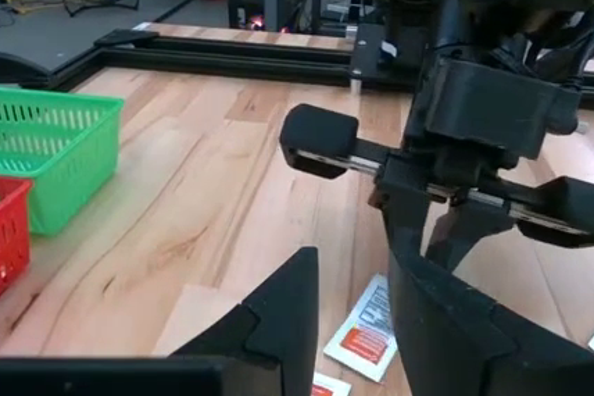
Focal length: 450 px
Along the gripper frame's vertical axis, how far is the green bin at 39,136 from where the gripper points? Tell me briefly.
Shift 2.6 cm down.
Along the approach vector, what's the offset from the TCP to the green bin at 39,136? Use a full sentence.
To be level with the green bin at 39,136, the gripper must still advance 25.9 cm.
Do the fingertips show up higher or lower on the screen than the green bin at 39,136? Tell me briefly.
The fingertips are lower in the shot.
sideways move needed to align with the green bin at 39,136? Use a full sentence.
With respect to the gripper tips, the lateral displacement of the green bin at 39,136 is 23.5 cm to the left.
